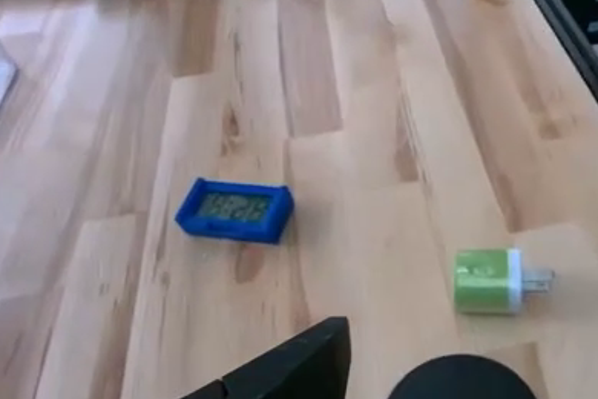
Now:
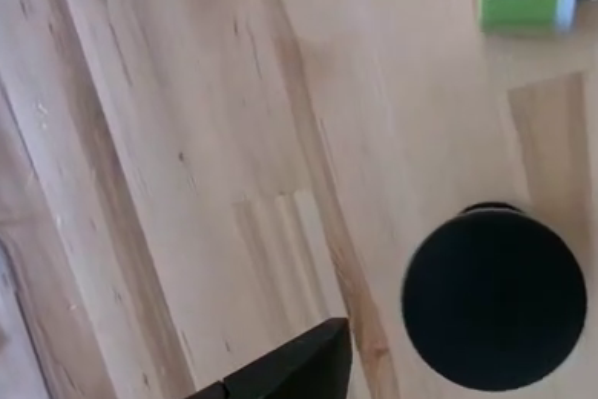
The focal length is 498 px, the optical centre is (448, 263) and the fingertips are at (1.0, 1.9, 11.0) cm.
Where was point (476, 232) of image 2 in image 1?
[451, 372]
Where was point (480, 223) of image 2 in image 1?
[455, 364]
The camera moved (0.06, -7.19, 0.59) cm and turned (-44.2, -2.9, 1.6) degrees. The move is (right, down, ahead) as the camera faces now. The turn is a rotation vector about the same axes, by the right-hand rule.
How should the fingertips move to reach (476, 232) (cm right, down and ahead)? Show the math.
In image 1: (451, 372)
Lens distortion: small
Corrected for the turn = (451, 372) rotated by (44.2, 2.9, -1.6) degrees = (477, -47)
Shift in y = -47 − 232 = -279 px
Pixels from centre = -47 − 263 = -310 px
Depth = (focal length × move down − pixels from centre × move ahead) / shift = (498 × (-7.19) − (-310) × 0.59) / (-279) = (-3580.62 − (-182.9)) / (-279) = -3397.72 / (-279) = 12.2 cm
Right of the camera = (x − centre x) × depth / focal length = (476 − 448) × 12.2 / 498 = 0.7 cm
Down from the camera = (y − centre y) × depth / focal length = (232 − 263) × 12.2 / 498 = -0.8 cm
Offset = (right, down, depth) − fingertips = (0.7, -0.8, 12.2) − (1.0, 1.9, 11.0) = (-0.3, -2.7, 1.2) cm
Would closing now pinch that exact spot? no
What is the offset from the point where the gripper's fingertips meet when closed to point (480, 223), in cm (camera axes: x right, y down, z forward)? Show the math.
In image 1: (455, 364)
Lens distortion: small
Corrected for the turn = (455, 364) rotated by (44.2, 2.9, -1.6) degrees = (482, -58)
Shift in y = -58 − 223 = -281 px
Pixels from centre = -58 − 263 = -321 px
Depth = (focal length × move down − pixels from centre × move ahead) / shift = (498 × (-7.19) − (-321) × 0.59) / (-281) = (-3580.62 − (-189.39)) / (-281) = -3391.23 / (-281) = 12.1 cm
Right of the camera = (x − centre x) × depth / focal length = (480 − 448) × 12.1 / 498 = 0.8 cm
Down from the camera = (y − centre y) × depth / focal length = (223 − 263) × 12.1 / 498 = -1.0 cm
Offset = (right, down, depth) − fingertips = (0.8, -1.0, 12.1) − (1.0, 1.9, 11.0) = (-0.2, -2.9, 1.1) cm
Would closing now pinch that exact spot? no
